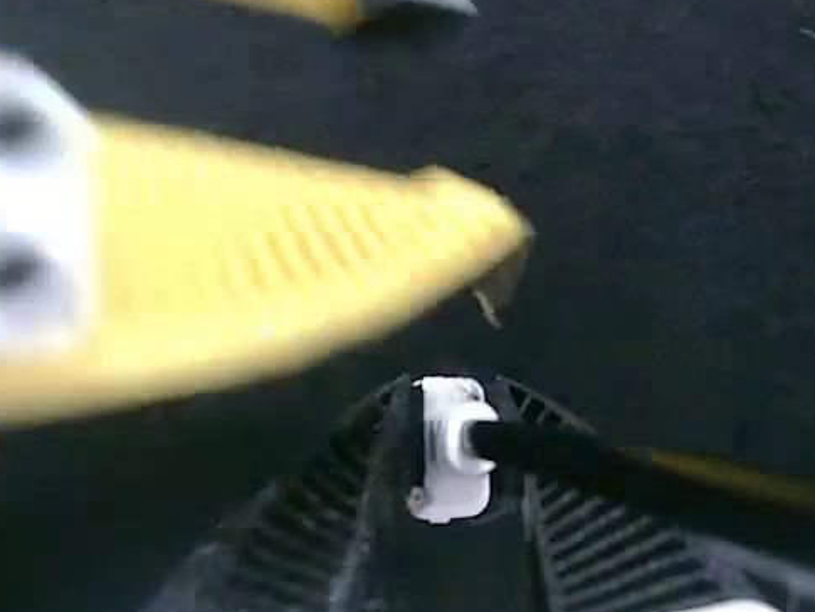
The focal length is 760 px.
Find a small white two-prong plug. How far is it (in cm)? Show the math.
Pixel: (447, 461)
Edges: (447, 521), (461, 377)
Size in the image = √((461 - 447)² + (521 - 377)²) = 145 px
Real size ≈ 2.3 cm
Distance from the camera = focal length · real size / size in the image = 760 · 2.3 / 145 = 12.1 cm
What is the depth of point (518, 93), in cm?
19.9
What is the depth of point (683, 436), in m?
0.194
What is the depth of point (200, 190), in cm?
6.7
